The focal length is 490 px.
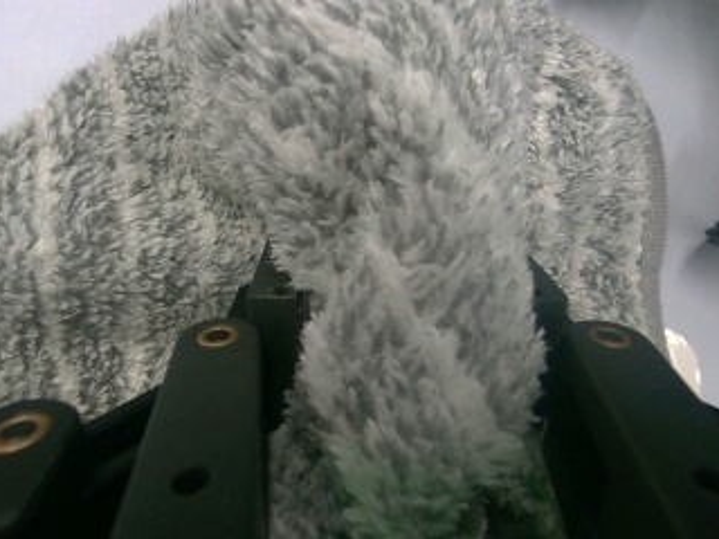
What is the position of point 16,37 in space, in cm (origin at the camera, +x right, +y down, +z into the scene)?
(-10.4, -7.0, 14.6)

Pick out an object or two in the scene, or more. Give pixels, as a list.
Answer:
- fluffy grey striped cloth (385, 169)

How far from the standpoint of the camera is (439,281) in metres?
0.071

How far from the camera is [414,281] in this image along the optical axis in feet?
0.233

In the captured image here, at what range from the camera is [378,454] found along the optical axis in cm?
6.8

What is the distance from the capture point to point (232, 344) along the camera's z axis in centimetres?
7.4

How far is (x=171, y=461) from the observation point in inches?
2.09

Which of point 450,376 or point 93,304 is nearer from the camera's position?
point 450,376

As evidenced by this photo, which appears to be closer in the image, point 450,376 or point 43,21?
point 450,376

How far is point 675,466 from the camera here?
0.175ft

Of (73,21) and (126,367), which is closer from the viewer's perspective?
(126,367)

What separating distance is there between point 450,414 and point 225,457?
31 millimetres

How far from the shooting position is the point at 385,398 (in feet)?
0.227

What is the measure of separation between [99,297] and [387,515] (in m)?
0.071

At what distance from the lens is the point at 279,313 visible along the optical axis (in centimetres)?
8.0

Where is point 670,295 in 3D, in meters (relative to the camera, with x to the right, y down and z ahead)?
(0.083, 0.007, 0.130)
